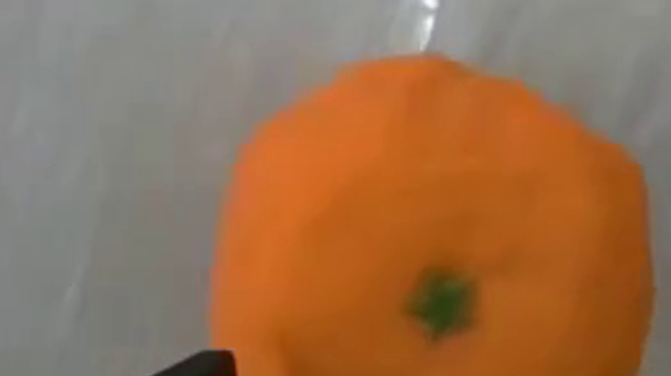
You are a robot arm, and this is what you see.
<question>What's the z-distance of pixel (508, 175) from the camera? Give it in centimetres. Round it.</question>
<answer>Around 12 cm</answer>
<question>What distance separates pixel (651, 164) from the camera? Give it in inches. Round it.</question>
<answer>Around 7 in</answer>
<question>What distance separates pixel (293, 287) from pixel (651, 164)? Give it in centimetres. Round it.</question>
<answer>Around 9 cm</answer>
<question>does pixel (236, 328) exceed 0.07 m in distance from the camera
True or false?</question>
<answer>True</answer>
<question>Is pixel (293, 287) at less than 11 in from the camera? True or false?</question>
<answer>True</answer>
